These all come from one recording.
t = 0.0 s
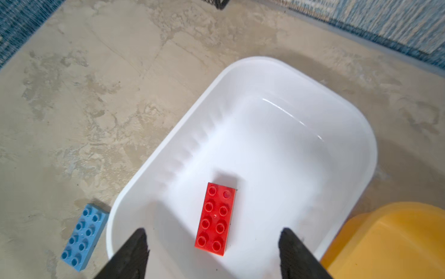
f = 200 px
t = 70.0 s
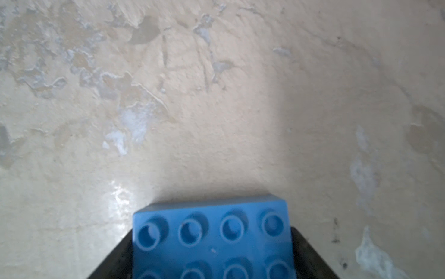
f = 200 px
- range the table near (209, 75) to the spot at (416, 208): 0.122 m
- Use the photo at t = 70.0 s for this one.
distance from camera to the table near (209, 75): 0.112 m
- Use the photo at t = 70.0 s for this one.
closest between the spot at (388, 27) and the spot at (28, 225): the spot at (28, 225)
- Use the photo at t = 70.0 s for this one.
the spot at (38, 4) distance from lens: 0.113 m
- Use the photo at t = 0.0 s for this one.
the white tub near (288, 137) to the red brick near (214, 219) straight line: 0.123 m
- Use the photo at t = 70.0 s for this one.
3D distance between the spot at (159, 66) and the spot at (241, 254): 0.095 m
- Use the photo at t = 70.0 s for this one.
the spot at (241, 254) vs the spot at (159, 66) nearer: the spot at (241, 254)
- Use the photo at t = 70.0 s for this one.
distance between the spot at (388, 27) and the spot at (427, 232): 0.104 m
